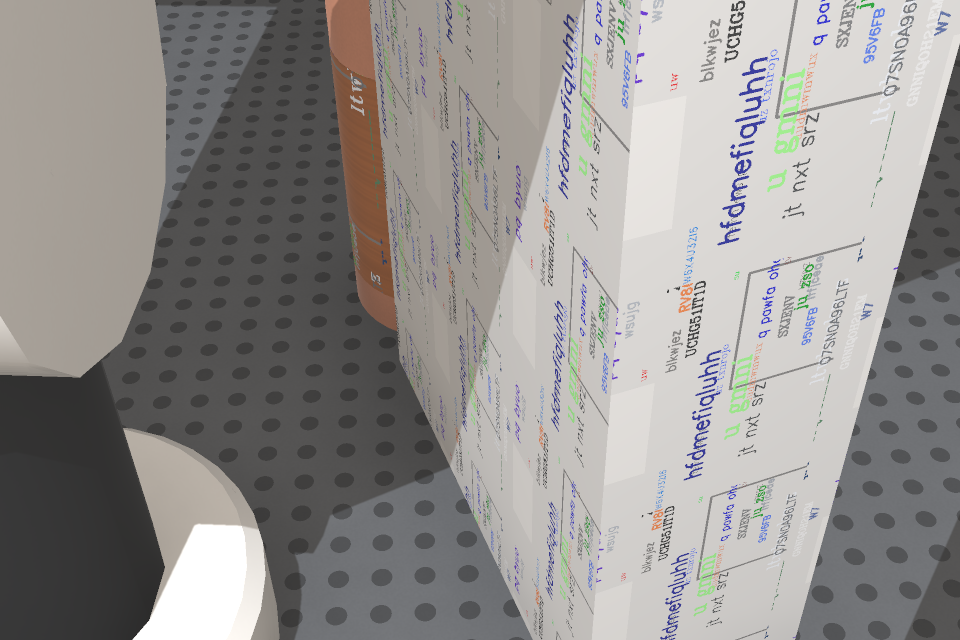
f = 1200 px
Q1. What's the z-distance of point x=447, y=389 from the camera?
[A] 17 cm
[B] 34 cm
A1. [B]

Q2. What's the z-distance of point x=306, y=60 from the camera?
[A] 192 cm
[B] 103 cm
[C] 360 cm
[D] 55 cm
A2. [D]

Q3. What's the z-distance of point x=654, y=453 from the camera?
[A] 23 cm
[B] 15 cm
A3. [A]

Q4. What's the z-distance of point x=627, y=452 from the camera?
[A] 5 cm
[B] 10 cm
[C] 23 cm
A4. [C]

